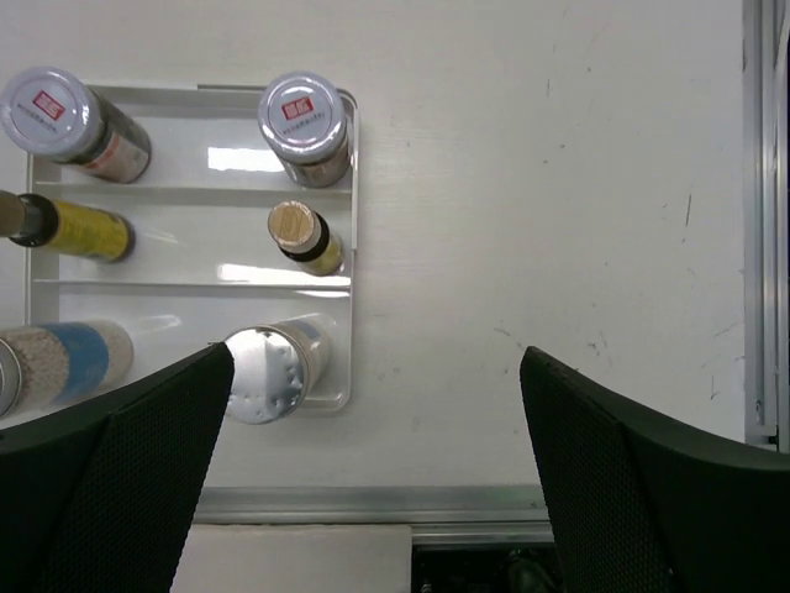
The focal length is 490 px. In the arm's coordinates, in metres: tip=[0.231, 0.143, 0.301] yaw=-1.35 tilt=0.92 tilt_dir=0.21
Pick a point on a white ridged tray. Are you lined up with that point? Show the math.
White ridged tray: at (206, 274)
Spot straight below the gripper: (383, 331)
Gap right in the picture: about -0.157 m
Gap up in the picture: about 0.050 m
Picture right, in the arm's axes = (cos(yaw), sin(yaw)) = (cos(-1.35), sin(-1.35)) = (0.219, -0.976)
Picture up, in the arm's axes = (-sin(yaw), cos(yaw)) = (0.976, 0.219)
Move = gap right * picture right + gap up * picture up = -0.157 * (0.219, -0.976) + 0.050 * (0.976, 0.219) = (0.014, 0.164) m
Goal = tip + move = (0.231, 0.143) + (0.014, 0.164) = (0.245, 0.307) m
Length of the move = sqrt(0.014^2 + 0.164^2) = 0.165 m
Lined up (within 0.02 m)? 0.165 >= 0.02, so no
